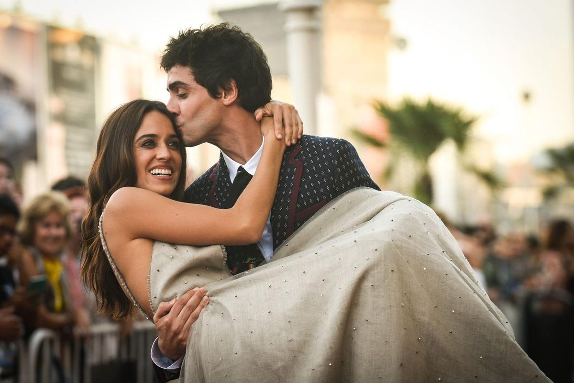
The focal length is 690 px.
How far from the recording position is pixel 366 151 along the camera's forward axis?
46.8ft

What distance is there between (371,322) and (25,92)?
18994 millimetres

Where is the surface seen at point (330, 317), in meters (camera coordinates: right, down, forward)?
(0.16, 0.46, 2.53)

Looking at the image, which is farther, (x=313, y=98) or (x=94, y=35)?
(x=94, y=35)

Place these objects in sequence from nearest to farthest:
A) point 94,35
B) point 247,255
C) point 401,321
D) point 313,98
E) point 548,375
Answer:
point 401,321, point 247,255, point 313,98, point 548,375, point 94,35

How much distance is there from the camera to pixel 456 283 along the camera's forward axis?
2600 millimetres

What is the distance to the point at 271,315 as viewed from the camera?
2604 mm

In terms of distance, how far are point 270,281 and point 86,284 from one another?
104cm

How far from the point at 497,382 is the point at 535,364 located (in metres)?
0.17

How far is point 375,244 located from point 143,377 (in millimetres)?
4118

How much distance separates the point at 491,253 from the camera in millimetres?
9992

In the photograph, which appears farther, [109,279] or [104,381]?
[104,381]

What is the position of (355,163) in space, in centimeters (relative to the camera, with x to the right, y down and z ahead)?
(32, -13, 320)

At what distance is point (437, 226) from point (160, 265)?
1143 millimetres

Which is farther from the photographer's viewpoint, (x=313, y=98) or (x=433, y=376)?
(x=313, y=98)

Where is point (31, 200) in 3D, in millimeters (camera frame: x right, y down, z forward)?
(-2047, 71, 5539)

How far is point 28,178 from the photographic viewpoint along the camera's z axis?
19797 millimetres

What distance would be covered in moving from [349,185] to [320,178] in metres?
0.16

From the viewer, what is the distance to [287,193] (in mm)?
3070

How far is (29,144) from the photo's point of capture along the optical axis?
773 inches

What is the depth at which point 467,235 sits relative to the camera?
27.7 ft

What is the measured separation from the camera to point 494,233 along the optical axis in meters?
11.6

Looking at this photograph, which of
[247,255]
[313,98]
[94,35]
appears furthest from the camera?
[94,35]
